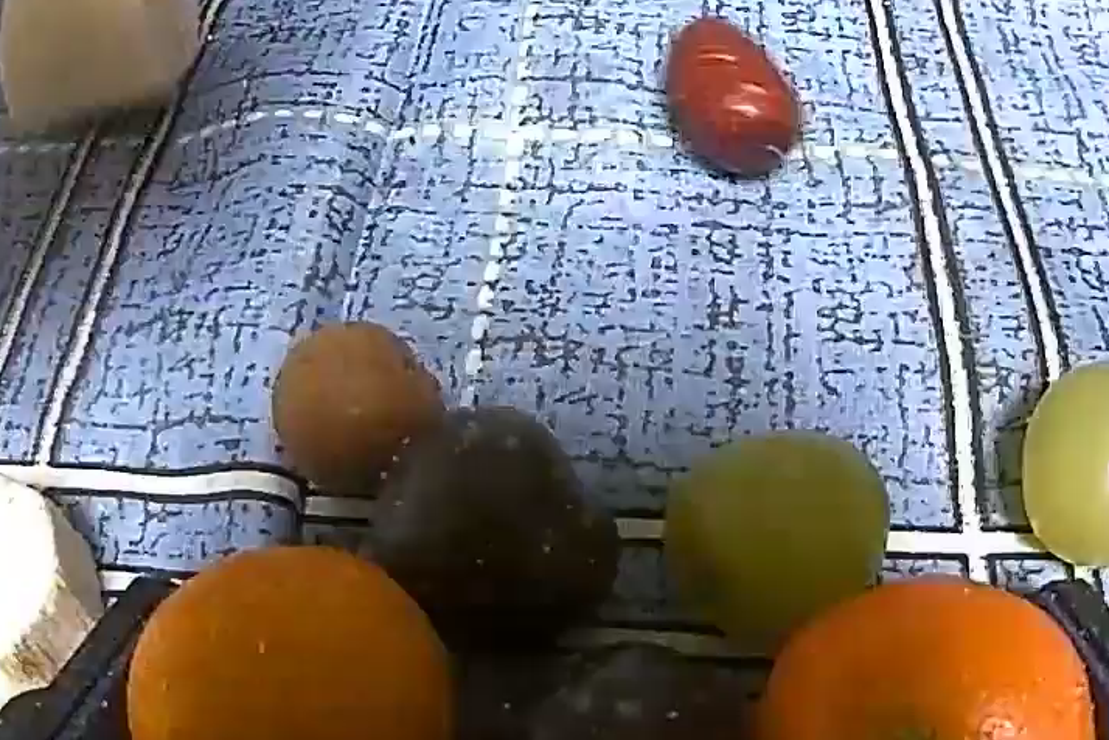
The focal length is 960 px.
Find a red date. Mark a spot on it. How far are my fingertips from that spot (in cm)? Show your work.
Where the fingertips would meet: at (610, 556), depth ≈ 13.1 cm
Red date: at (733, 104), depth ≈ 14.6 cm
Ahead = object depth − fingertip depth = 14.6 − 13.1 = 1.5 cm
Right of the fingertips ≈ 1.9 cm
Down from the fingertips ≈ -6.6 cm
Distance = √(ahead² + right² + down²) = √(1.5² + 1.9² + (-6.6)²) = 7.0 cm
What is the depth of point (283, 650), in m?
0.078
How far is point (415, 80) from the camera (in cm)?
16.8
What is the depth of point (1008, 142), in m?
0.162
